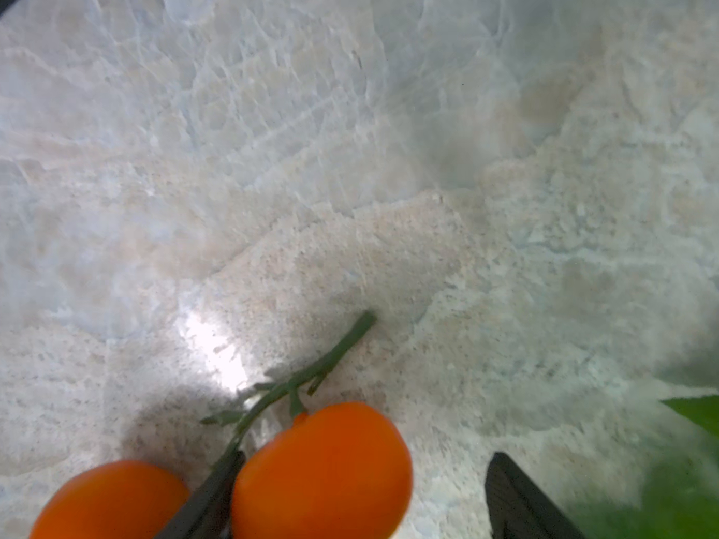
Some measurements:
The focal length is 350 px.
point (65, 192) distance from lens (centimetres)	10
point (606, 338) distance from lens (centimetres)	10
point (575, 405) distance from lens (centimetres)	10
